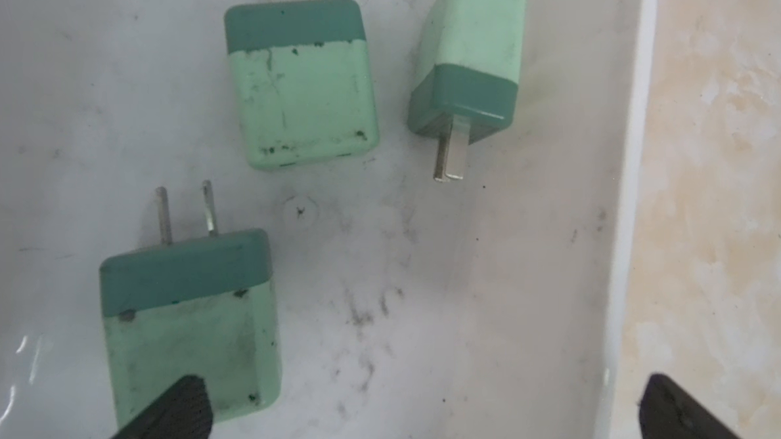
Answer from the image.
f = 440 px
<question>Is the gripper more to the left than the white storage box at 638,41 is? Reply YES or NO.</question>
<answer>YES</answer>
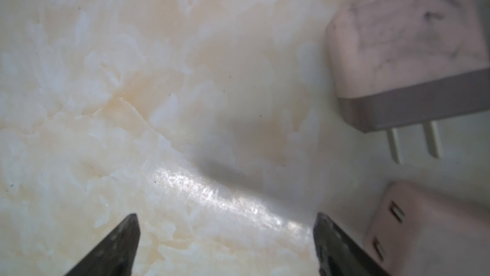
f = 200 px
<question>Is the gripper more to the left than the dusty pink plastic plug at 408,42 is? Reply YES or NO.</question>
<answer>YES</answer>
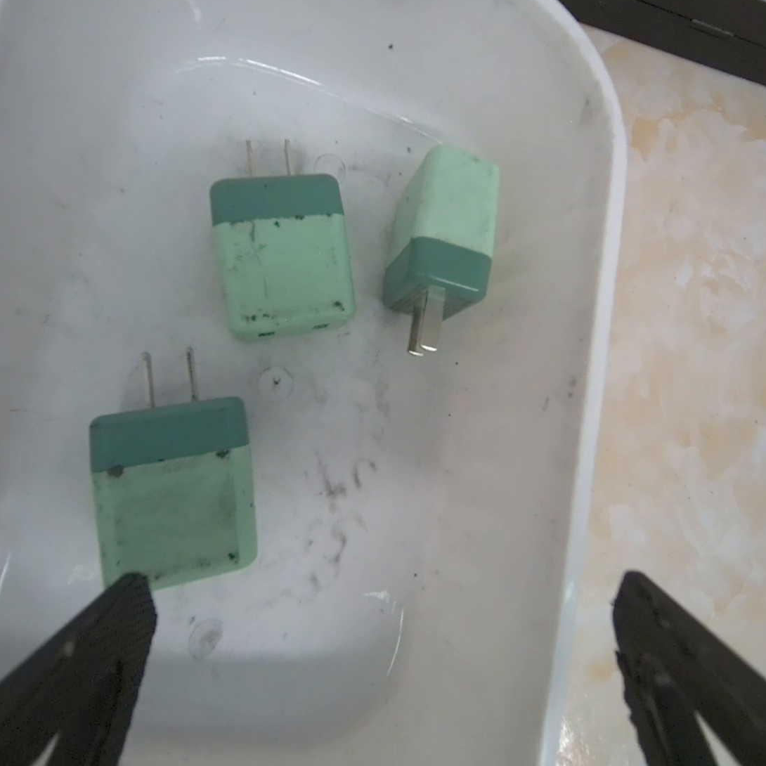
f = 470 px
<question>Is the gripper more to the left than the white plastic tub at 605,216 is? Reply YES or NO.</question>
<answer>YES</answer>
